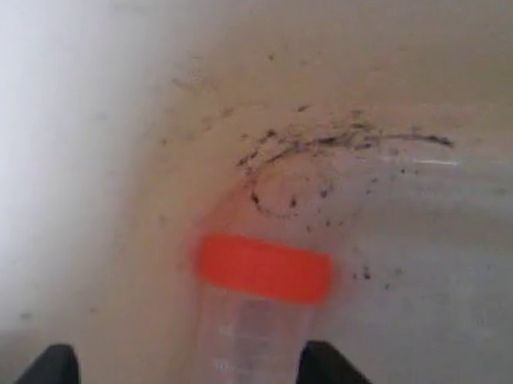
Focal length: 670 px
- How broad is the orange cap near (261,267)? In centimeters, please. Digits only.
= 1.4
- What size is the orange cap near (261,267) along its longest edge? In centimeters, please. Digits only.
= 3.6
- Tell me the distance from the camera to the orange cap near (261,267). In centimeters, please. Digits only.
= 16.3
